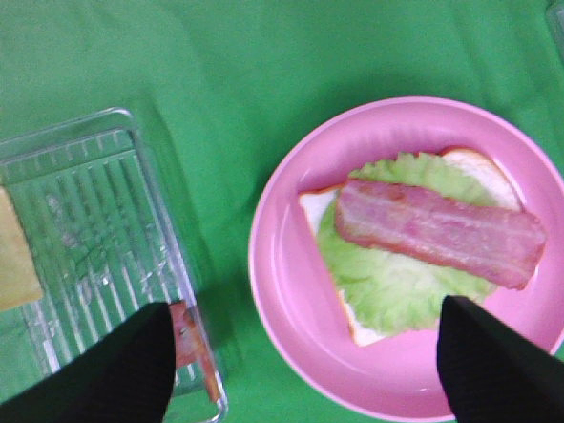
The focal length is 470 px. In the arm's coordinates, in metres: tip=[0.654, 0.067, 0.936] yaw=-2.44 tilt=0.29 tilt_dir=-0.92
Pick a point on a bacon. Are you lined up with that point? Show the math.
Bacon: pixel (439, 230)
Where the gripper would land: (292, 234)
Error right in the picture ≈ 0.090 m
Error up in the picture ≈ 0.008 m
Picture right, in the arm's axes = (cos(yaw), sin(yaw)) = (cos(-2.44), sin(-2.44)) = (-0.764, -0.645)
Picture up, in the arm's axes = (-sin(yaw), cos(yaw)) = (0.645, -0.764)
Move = error right * picture right + error up * picture up = 0.090 * (-0.764, -0.645) + 0.008 * (0.645, -0.764) = (-0.064, -0.064) m
Goal = tip + move = (0.654, 0.067) + (-0.064, -0.064) = (0.590, 0.003) m
Length of the move = sqrt((-0.064)^2 + (-0.064)^2) = 0.091 m
Lined up (within 0.02 m)? 0.091 >= 0.02, so no
